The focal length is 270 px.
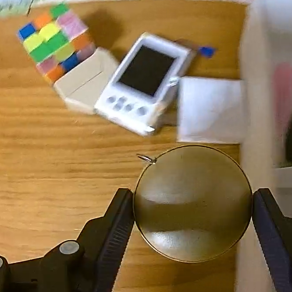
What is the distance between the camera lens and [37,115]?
25.2 centimetres

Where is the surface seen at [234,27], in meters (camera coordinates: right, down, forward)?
(0.097, -0.134, 0.271)

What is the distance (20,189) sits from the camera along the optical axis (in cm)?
23.2

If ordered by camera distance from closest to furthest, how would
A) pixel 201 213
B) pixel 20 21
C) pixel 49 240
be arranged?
pixel 201 213 < pixel 49 240 < pixel 20 21

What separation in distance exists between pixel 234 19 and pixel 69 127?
0.711 feet

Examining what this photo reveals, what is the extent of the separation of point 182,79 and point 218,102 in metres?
0.036

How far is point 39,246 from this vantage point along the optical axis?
21.7 cm

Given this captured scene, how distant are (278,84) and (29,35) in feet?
0.773

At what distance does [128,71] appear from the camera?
232mm

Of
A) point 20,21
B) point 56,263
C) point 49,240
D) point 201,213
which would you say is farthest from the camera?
point 20,21

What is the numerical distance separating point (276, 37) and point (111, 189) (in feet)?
0.729

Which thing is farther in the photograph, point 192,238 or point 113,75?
point 113,75

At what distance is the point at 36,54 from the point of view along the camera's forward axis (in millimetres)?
210

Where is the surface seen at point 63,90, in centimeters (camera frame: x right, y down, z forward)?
(-7.5, -4.8, 23.1)

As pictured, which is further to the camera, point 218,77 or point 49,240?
point 218,77

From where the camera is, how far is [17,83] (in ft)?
0.866

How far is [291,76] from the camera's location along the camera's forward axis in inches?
9.21

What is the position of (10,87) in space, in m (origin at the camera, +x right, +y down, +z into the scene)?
(-0.150, -0.059, 0.263)

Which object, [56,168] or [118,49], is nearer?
[56,168]

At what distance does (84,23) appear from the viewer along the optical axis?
282 millimetres

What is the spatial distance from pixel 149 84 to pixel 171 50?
4.1cm

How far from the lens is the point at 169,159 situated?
111 millimetres
